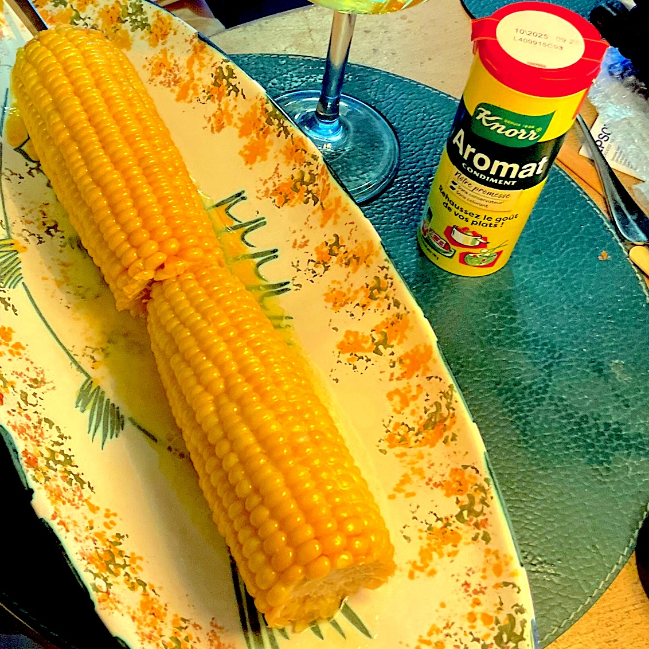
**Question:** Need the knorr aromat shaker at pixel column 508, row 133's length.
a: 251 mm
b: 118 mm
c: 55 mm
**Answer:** b: 118 mm

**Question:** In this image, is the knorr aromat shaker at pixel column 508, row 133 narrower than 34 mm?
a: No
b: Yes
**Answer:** a: No

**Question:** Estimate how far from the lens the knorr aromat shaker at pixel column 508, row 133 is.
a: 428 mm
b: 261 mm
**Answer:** a: 428 mm

